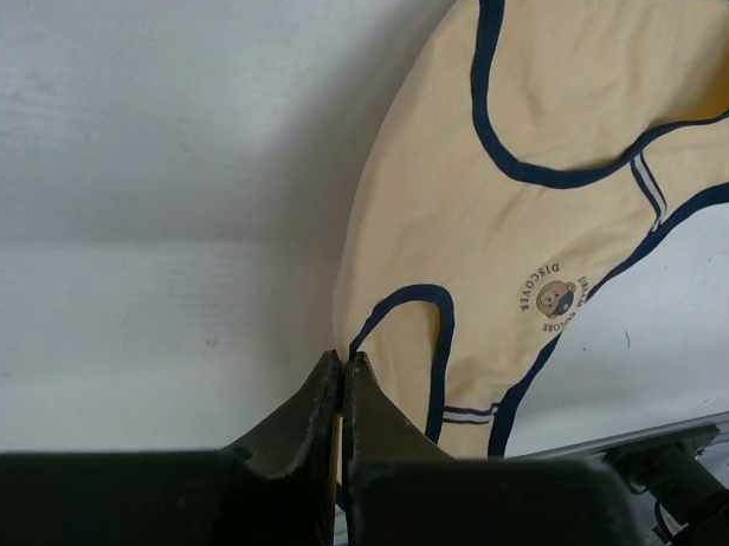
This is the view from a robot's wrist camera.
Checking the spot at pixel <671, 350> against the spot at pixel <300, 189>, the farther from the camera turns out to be the spot at pixel <671, 350>.
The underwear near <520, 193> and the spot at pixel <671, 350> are 0.278 m apart.
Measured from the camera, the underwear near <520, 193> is 0.210 m away.
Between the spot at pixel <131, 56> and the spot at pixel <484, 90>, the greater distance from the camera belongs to the spot at pixel <484, 90>.
